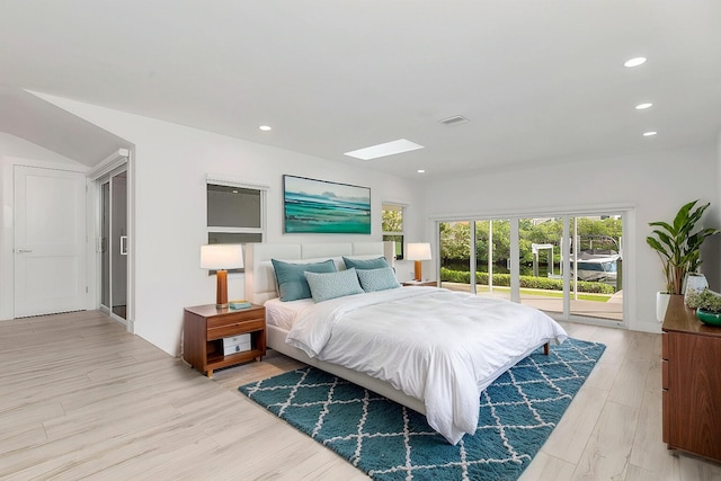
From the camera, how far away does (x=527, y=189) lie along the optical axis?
5922 mm

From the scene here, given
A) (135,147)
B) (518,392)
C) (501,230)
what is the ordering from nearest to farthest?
(518,392), (135,147), (501,230)

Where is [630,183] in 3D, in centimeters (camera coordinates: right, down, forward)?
(381, -81, 500)

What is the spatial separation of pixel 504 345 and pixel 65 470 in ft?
9.39

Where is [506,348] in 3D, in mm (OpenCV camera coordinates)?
(1153, 855, 2793)

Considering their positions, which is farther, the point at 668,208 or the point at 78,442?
the point at 668,208

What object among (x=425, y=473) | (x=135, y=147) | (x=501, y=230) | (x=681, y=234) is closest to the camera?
(x=425, y=473)

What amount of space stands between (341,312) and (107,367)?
2143mm

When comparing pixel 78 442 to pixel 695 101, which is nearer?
pixel 78 442

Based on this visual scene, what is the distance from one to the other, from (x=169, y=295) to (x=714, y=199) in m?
6.55

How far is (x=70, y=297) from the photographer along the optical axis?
507 centimetres

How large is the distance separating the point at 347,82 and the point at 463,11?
109 centimetres

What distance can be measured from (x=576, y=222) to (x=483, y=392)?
3846 millimetres

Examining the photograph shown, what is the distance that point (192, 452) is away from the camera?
6.80ft

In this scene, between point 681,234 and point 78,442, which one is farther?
point 681,234

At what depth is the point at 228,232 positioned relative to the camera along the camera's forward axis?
4355mm

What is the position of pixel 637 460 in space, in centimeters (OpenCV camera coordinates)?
(161, 128, 205)

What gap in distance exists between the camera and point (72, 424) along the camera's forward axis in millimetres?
2291

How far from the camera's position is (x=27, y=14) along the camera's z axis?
198 cm

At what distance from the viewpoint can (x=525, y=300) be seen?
6.18 meters

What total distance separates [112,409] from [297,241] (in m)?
2.94

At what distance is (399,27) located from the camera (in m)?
2.08

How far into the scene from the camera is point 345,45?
227 cm
